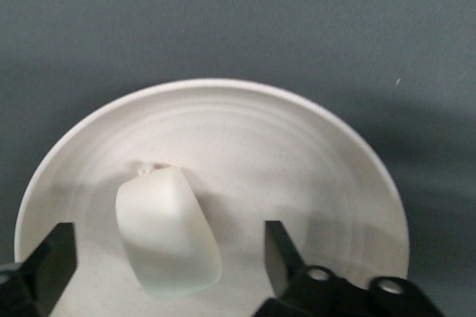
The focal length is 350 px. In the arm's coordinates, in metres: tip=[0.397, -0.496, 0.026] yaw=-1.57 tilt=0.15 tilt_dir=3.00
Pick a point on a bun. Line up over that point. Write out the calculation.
Bun: at (168, 235)
Spot straight below the gripper: (171, 246)
Offset right in the picture ≈ -0.001 m
Offset up in the picture ≈ 0.012 m
Picture right, in the arm's axes = (cos(yaw), sin(yaw)) = (cos(-1.57), sin(-1.57)) = (0.001, -1.000)
Picture up, in the arm's axes = (-sin(yaw), cos(yaw)) = (1.000, 0.001)
Move = offset right × picture right + offset up × picture up = -0.001 × (0.001, -1.000) + 0.012 × (1.000, 0.001) = (0.012, 0.001) m
New position = tip + move = (0.397, -0.496) + (0.012, 0.001) = (0.409, -0.495) m
Length of the move = √(0.012² + 0.001²) = 0.012 m
Already lined up (within 0.02 m)? 0.012 < 0.02, so yes
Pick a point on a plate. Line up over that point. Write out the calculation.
Plate: at (333, 164)
Spot straight below the gripper: (171, 246)
Offset right in the picture ≈ 0.083 m
Offset up in the picture ≈ 0.031 m
Picture right, in the arm's axes = (cos(yaw), sin(yaw)) = (cos(-1.57), sin(-1.57)) = (0.001, -1.000)
Picture up, in the arm's axes = (-sin(yaw), cos(yaw)) = (1.000, 0.001)
Move = offset right × picture right + offset up × picture up = 0.083 × (0.001, -1.000) + 0.031 × (1.000, 0.001) = (0.031, -0.083) m
New position = tip + move = (0.397, -0.496) + (0.031, -0.083) = (0.428, -0.579) m
Length of the move = √(0.031² + (-0.083)²) = 0.089 m
Already lined up (within 0.02 m)? 0.089 ≥ 0.02, so no
